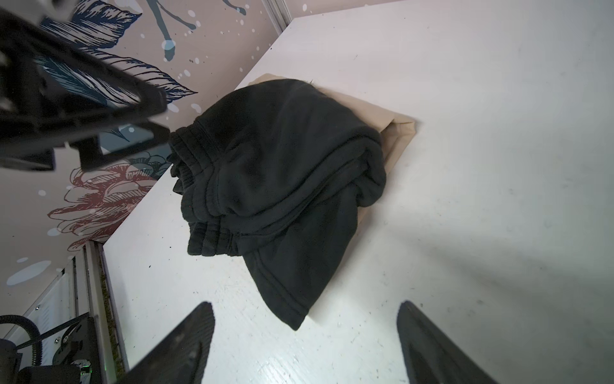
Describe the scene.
A bundled piece of dark fabric lies on a white table, partly covering something flat and tan. A wall with painted leaves and flowers is on the left, and black gripper parts show at the left and bottom edges.
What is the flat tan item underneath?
The dark folded fabric
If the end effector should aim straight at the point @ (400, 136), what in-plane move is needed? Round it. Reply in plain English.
Move 5 inches to the right and 1 inch up to align with the point @ (400, 136).
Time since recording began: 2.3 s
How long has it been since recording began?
It has been 2.3 s since recording began.
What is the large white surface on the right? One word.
Table
